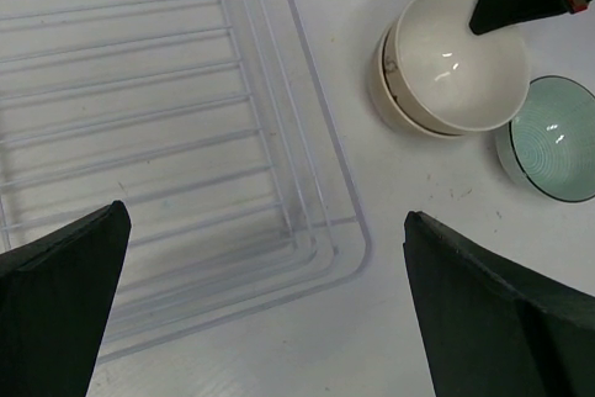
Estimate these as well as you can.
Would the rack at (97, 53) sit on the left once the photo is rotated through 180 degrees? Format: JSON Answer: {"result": "no"}
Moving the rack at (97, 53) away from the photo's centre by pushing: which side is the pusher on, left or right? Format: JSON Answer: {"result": "right"}
